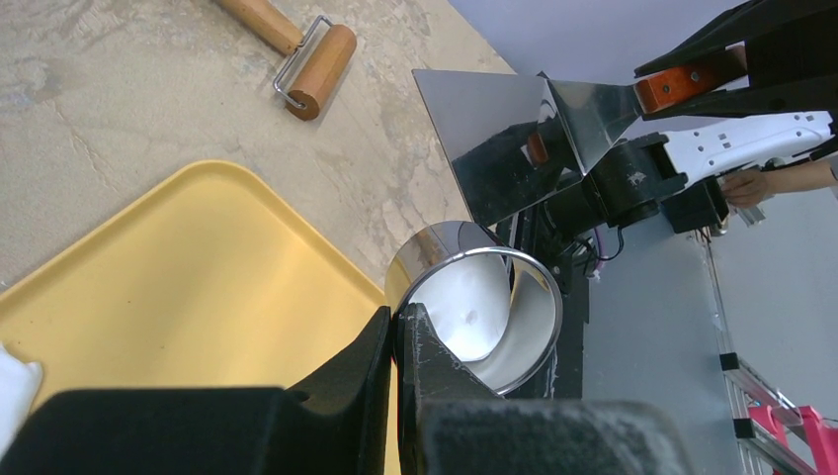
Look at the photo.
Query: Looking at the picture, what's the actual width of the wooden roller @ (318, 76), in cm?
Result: 2.9 cm.
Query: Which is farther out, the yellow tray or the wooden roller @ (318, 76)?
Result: The wooden roller.
